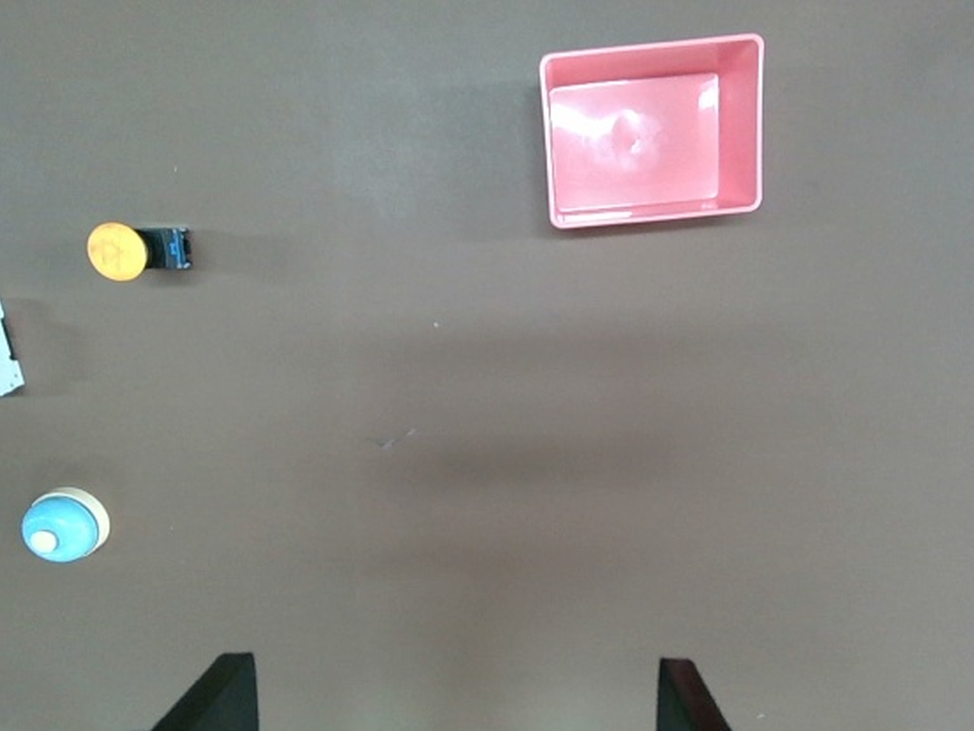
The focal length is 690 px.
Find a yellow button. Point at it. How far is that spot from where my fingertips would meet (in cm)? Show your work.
Where the fingertips would meet: pixel (464, 675), depth ~ 16.4 cm
Yellow button: pixel (119, 251), depth ~ 46.2 cm
Forward = object depth - fingertip depth = 46.2 - 16.4 = 29.8 cm
Right of the fingertips ~ -25.5 cm
Down from the fingertips ~ -17.9 cm
Distance = sqrt(forward**2 + right**2 + down**2) = sqrt(29.8**2 + (-25.5)**2 + (-17.9)**2) = 43.1 cm
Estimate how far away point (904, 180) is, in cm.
52.4
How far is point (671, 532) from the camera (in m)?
0.61
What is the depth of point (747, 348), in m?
0.56
